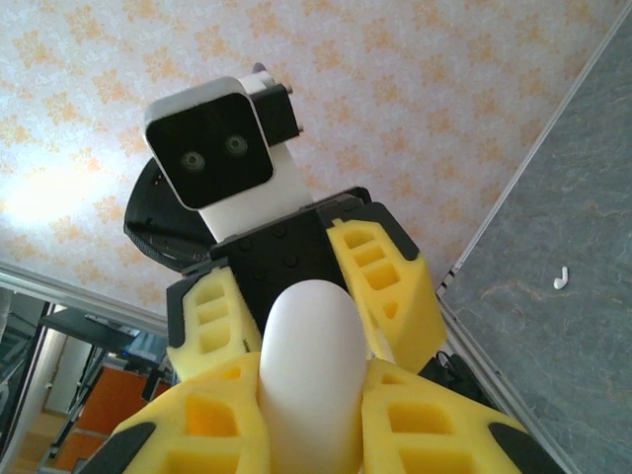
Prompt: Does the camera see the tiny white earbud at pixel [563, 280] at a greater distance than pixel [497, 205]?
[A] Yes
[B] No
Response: B

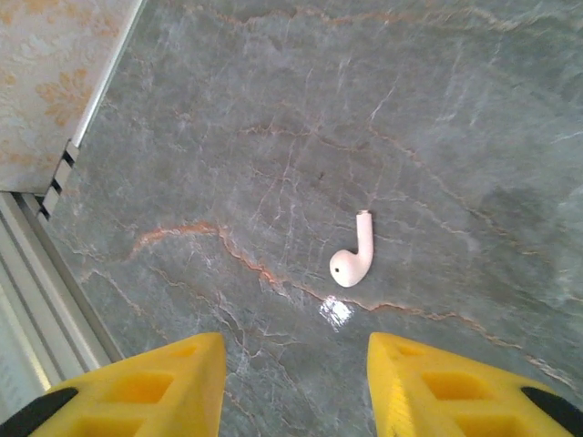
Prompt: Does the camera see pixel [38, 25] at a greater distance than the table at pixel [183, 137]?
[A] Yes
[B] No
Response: A

